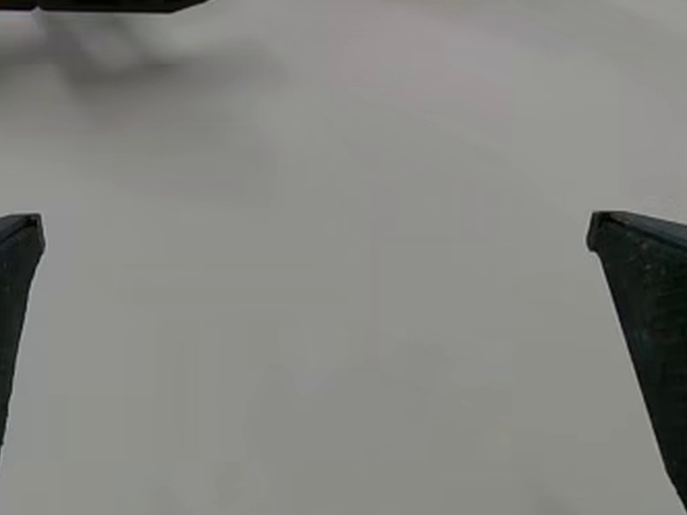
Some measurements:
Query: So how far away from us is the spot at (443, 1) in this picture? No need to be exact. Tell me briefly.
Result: Looking through the camera, the spot at (443, 1) is about 14 inches away.
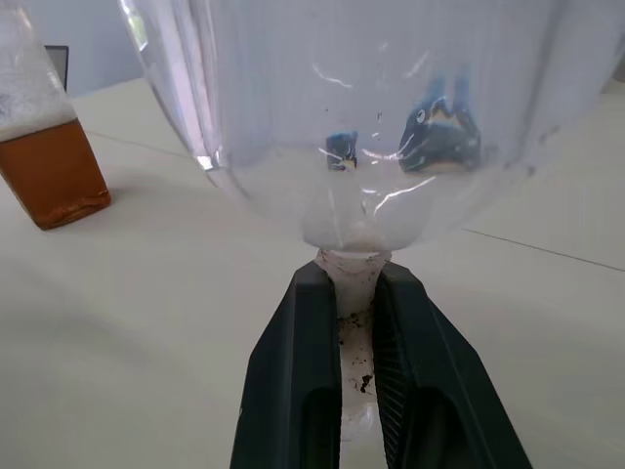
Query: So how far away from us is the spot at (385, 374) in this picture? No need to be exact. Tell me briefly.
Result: Looking through the camera, the spot at (385, 374) is about 3 inches away.
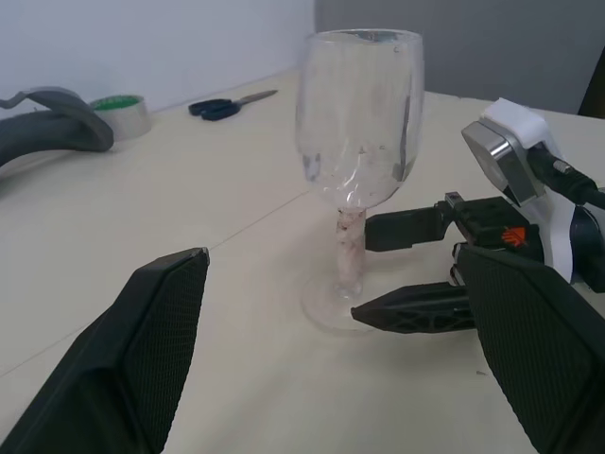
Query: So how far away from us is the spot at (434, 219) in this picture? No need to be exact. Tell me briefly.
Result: Looking through the camera, the spot at (434, 219) is about 10 inches away.
